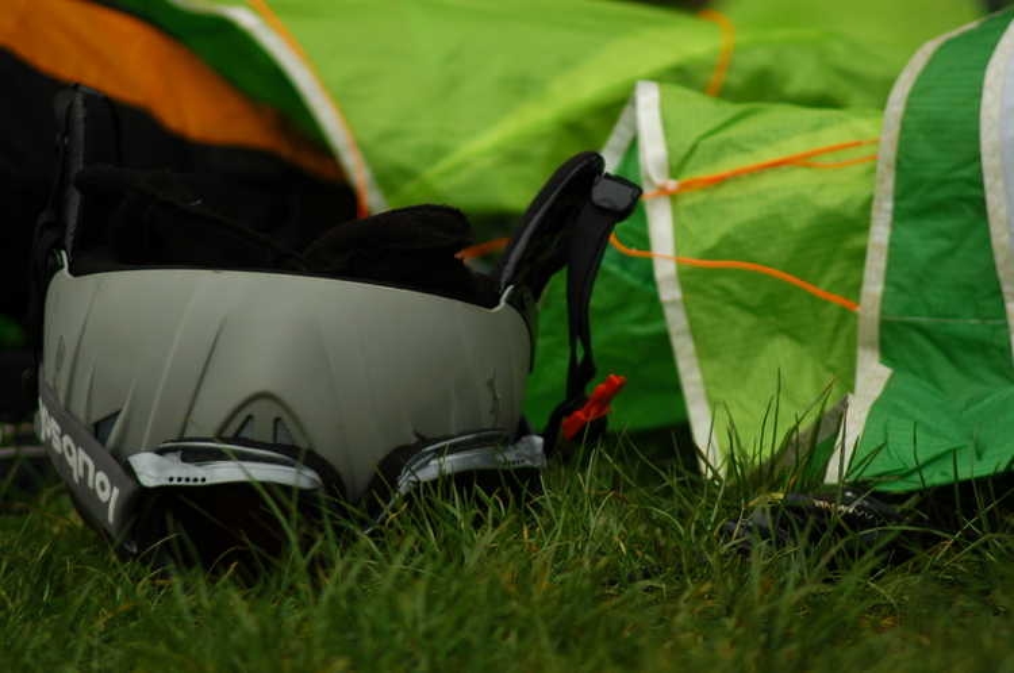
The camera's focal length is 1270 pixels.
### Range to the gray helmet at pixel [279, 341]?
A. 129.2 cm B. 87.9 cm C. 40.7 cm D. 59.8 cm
D

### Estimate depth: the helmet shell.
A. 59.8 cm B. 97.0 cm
A

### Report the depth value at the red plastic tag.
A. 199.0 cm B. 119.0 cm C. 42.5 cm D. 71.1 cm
D

